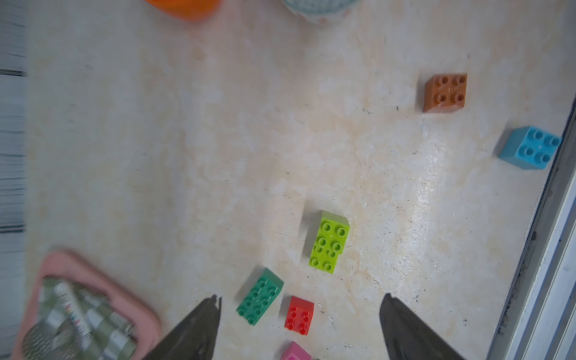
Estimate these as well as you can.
Does the hand's line of travel pass the lime brick at 331,238 at a distance of 0.05 m or less? (yes/no)
no
to get to the orange bowl at 195,11, which way does the gripper go and how far on each axis
Measure in metres.
0.102 m left; 0.148 m up; 0.198 m forward
you're the gripper. is the pink tray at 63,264 less than 0.21 m from your fingertips? (yes/no)
no
How much farther forward along the tool axis is the lime brick at 331,238 than the fingertips? Measure in metres.
0.111 m
